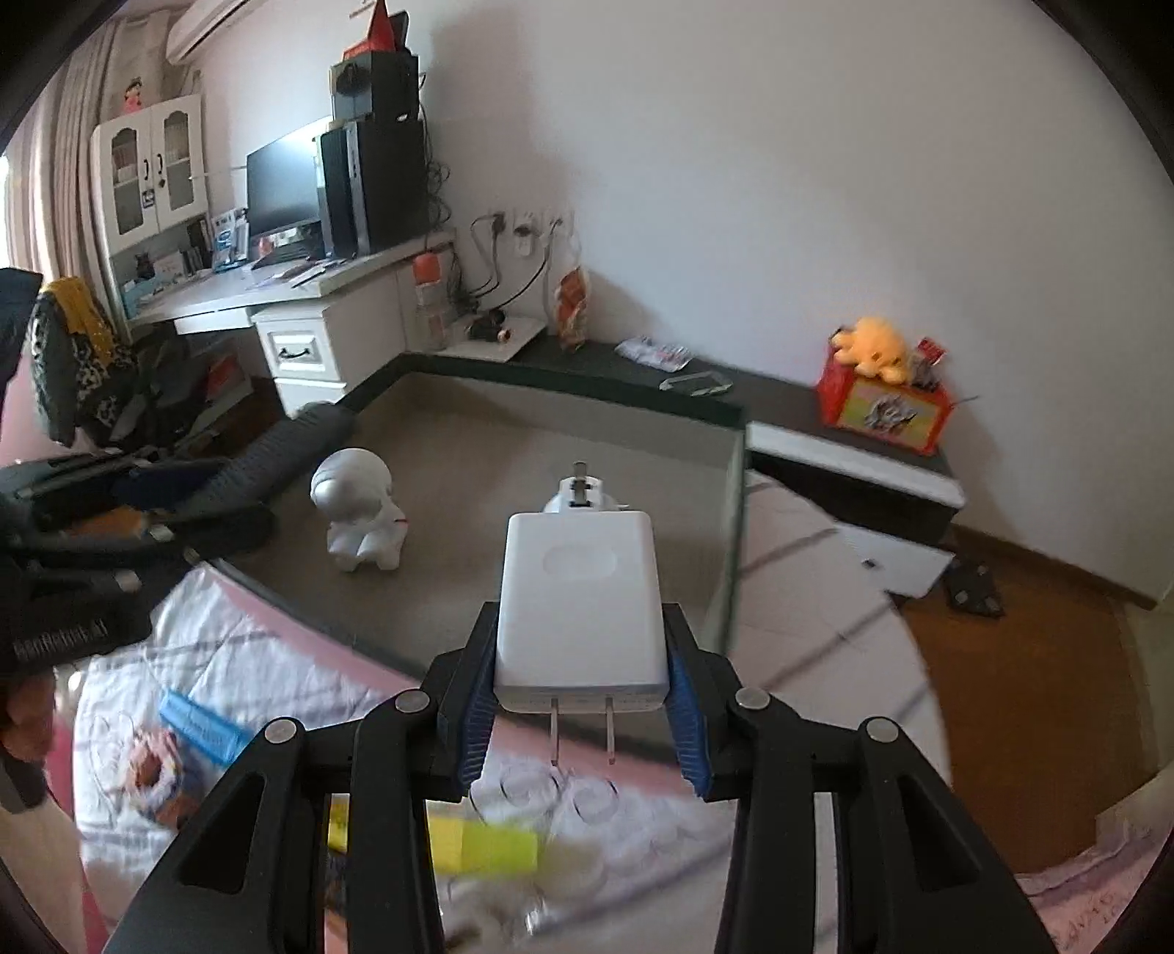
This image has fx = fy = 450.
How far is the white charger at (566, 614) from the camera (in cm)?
10.3
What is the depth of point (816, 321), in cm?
100.1
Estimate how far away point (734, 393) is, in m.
1.050
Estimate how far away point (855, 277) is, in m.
0.886
